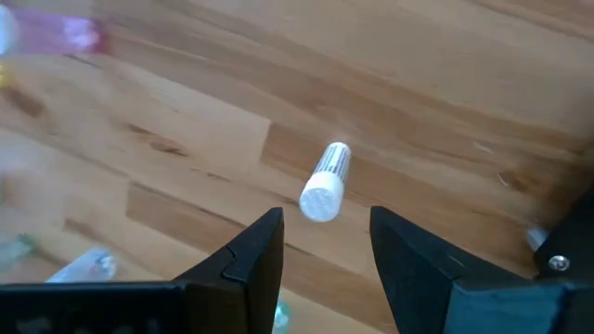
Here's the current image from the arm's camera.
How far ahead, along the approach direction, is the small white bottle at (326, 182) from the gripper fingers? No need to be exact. About 1 in
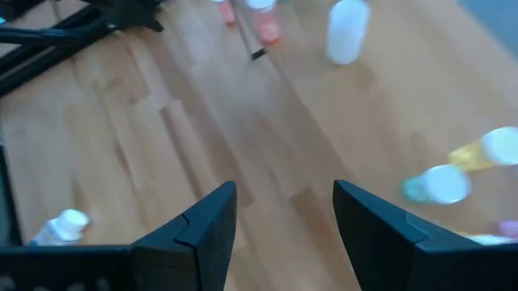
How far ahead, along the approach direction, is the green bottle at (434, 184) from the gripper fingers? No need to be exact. About 3 in
